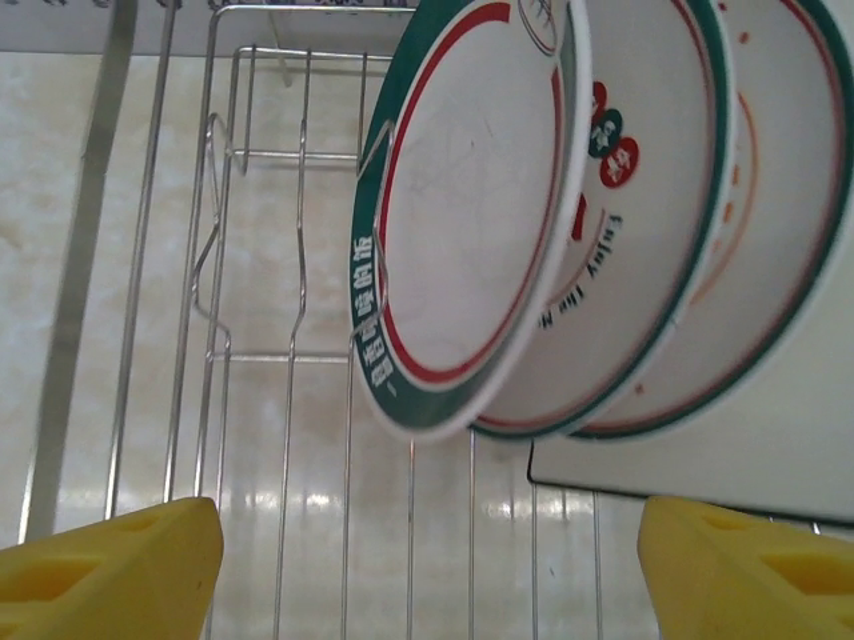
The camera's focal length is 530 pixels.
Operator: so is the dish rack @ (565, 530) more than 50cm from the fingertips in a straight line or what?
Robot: no
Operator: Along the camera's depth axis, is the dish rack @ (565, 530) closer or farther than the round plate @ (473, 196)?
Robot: farther
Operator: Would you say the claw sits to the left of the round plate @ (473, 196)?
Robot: yes
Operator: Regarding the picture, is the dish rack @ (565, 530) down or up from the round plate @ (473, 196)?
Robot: down
